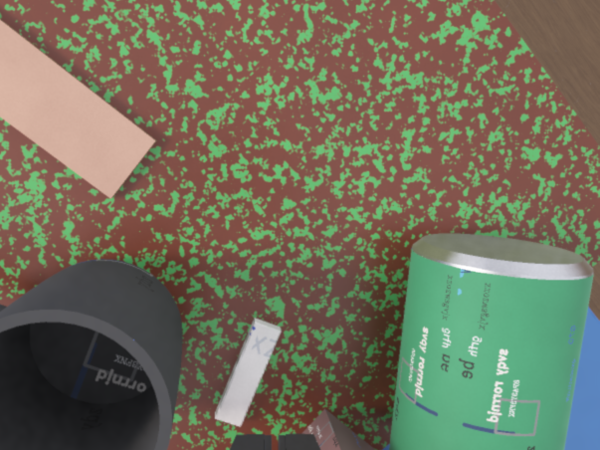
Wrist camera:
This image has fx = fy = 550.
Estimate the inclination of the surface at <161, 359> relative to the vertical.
0°
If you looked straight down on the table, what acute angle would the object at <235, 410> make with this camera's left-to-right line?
67°
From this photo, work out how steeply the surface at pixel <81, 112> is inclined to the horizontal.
0°
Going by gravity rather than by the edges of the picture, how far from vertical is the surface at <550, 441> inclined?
67°
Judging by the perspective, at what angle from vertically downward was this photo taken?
12°
